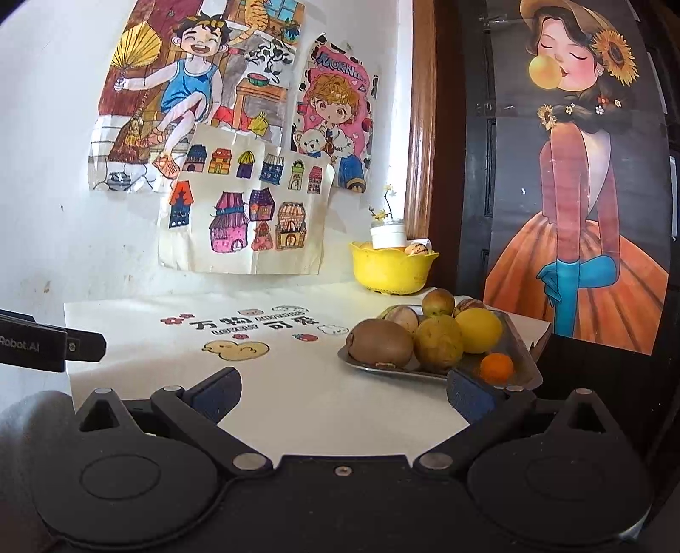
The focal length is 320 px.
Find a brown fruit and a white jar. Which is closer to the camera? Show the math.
Brown fruit: pixel (376, 340), depth ≈ 28.4 cm
White jar: pixel (386, 233), depth ≈ 68.1 cm
Comparison: 28.4 < 68.1
Answer: brown fruit
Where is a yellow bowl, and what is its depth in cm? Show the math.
Position in the image: (388, 271)
Edges: (353, 265), (427, 275)
Apparent size = √((427 - 353)² + (275 - 265)²) = 75 px
Actual size ≈ 16.6 cm
Depth = focal length × actual size / apparent size = 320 × 16.6 / 75 = 70.8 cm
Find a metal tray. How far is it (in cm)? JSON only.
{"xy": [527, 377], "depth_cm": 25.9}
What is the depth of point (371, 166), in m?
0.78
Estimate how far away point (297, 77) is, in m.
0.56
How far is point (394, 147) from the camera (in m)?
0.80
